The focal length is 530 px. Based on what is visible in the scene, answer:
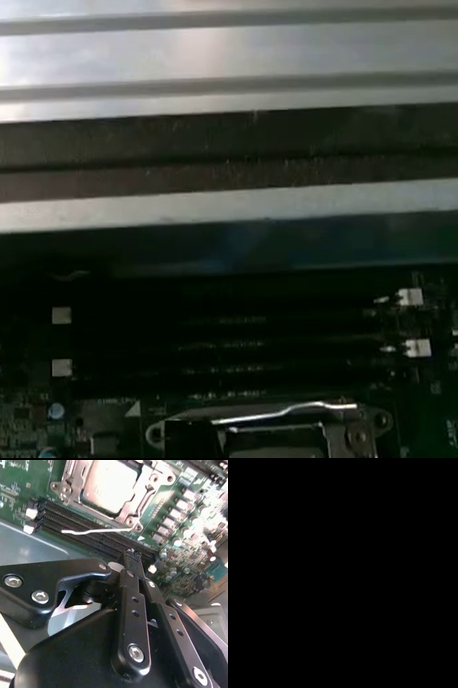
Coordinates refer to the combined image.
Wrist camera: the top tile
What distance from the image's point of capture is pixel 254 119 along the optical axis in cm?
8.9

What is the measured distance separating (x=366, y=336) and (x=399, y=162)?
156mm

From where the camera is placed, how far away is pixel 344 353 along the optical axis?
232 millimetres

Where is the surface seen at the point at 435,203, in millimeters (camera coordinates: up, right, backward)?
(4, 34, -92)

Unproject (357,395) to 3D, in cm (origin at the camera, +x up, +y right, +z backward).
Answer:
(-7.0, 5.3, -23.0)

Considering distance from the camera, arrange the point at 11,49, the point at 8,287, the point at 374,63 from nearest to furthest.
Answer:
1. the point at 8,287
2. the point at 11,49
3. the point at 374,63

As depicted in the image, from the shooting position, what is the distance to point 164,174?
0.09 meters

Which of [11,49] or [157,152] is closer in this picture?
[157,152]

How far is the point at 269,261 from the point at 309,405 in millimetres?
62

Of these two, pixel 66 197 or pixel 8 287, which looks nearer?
pixel 66 197

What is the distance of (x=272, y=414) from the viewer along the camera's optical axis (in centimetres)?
22.1

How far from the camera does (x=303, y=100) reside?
11.17 inches

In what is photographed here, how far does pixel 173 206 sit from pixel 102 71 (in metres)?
0.21

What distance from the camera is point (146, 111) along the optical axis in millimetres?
272

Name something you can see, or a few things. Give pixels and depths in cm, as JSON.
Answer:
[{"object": "bright rod", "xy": [269, 415], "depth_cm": 22.1}]

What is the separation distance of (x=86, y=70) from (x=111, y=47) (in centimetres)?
1.9

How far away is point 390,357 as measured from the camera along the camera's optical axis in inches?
9.18

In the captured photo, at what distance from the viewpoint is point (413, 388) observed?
0.24m
